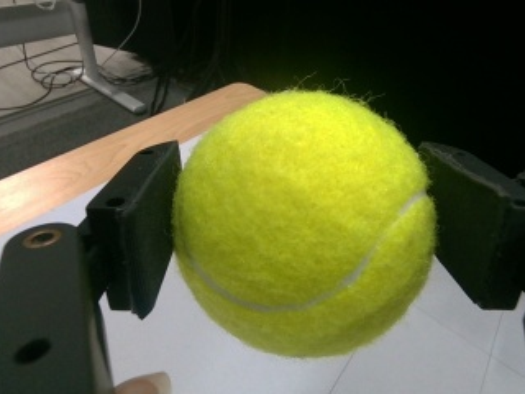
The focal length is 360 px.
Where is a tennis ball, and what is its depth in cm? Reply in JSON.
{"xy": [302, 219], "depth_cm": 7.7}
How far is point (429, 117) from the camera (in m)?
1.00
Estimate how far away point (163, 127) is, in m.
0.51
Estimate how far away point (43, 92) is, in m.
1.73
